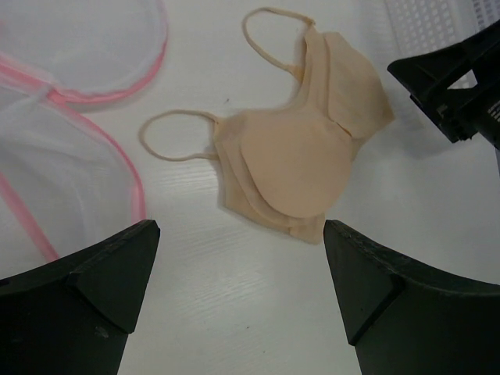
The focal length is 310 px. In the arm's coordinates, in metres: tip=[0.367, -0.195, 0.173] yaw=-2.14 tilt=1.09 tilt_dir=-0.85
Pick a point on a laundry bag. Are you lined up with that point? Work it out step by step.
Laundry bag: at (72, 191)
Where the gripper would land if lowered straight down: (168, 228)
Error right in the picture ≈ -0.080 m
Error up in the picture ≈ 0.028 m
Picture right, in the arm's axes = (cos(yaw), sin(yaw)) = (cos(-2.14), sin(-2.14)) = (-0.539, -0.842)
Picture up, in the arm's axes = (-sin(yaw), cos(yaw)) = (0.842, -0.539)
Move = error right * picture right + error up * picture up = -0.080 * (-0.539, -0.842) + 0.028 * (0.842, -0.539) = (0.067, 0.052) m
Target = tip + move = (0.367, -0.195) + (0.067, 0.052) = (0.434, -0.143) m
Length of the move = sqrt(0.067^2 + 0.052^2) = 0.085 m
Lined up (within 0.02 m)? 0.085 >= 0.02, so no
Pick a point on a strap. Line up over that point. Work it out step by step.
Strap: at (204, 155)
Where the gripper would land if lowered straight down: (168, 228)
Error right in the picture ≈ 0.033 m
Error up in the picture ≈ 0.072 m
Picture right, in the arm's axes = (cos(yaw), sin(yaw)) = (cos(-2.14), sin(-2.14)) = (-0.539, -0.842)
Picture up, in the arm's axes = (-sin(yaw), cos(yaw)) = (0.842, -0.539)
Move = error right * picture right + error up * picture up = 0.033 * (-0.539, -0.842) + 0.072 * (0.842, -0.539) = (0.043, -0.067) m
Target = tip + move = (0.367, -0.195) + (0.043, -0.067) = (0.410, -0.262) m
Length of the move = sqrt(0.043^2 + (-0.067)^2) = 0.080 m
Lined up before moving (within 0.02 m)? 0.080 >= 0.02, so no
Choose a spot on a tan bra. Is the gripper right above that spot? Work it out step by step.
Tan bra: at (285, 158)
Where the gripper would land if lowered straight down: (168, 228)
Error right in the picture ≈ 0.118 m
Error up in the picture ≈ 0.074 m
Picture right, in the arm's axes = (cos(yaw), sin(yaw)) = (cos(-2.14), sin(-2.14)) = (-0.539, -0.842)
Picture up, in the arm's axes = (-sin(yaw), cos(yaw)) = (0.842, -0.539)
Move = error right * picture right + error up * picture up = 0.118 * (-0.539, -0.842) + 0.074 * (0.842, -0.539) = (-0.001, -0.139) m
Target = tip + move = (0.367, -0.195) + (-0.001, -0.139) = (0.366, -0.334) m
Length of the move = sqrt((-0.001)^2 + (-0.139)^2) = 0.139 m
Lined up (within 0.02 m)? 0.139 >= 0.02, so no
